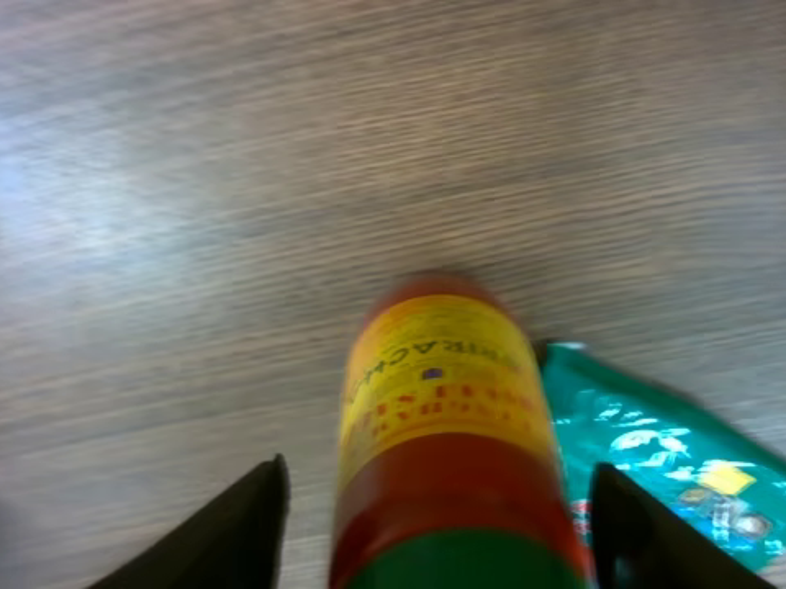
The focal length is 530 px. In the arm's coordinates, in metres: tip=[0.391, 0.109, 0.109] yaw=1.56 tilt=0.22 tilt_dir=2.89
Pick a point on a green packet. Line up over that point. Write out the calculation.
Green packet: pixel (734, 490)
Spot straight below the gripper: (435, 487)
Gap right in the picture ≈ 0.129 m
Gap up in the picture ≈ -0.072 m
Picture right, in the arm's axes = (cos(yaw), sin(yaw)) = (cos(1.56), sin(1.56)) = (0.011, 1.000)
Picture up, in the arm's axes = (-sin(yaw), cos(yaw)) = (-1.000, 0.011)
Move = gap right × picture right + gap up × picture up = 0.129 × (0.011, 1.000) + (-0.072) × (-1.000, 0.011) = (0.073, 0.128) m
Target = tip + move = (0.391, 0.109) + (0.073, 0.128) = (0.464, 0.237) m
Length of the move = √(0.073² + 0.128²) = 0.147 m
Lined up before moving (within 0.02 m)? 0.147 ≥ 0.02, so no
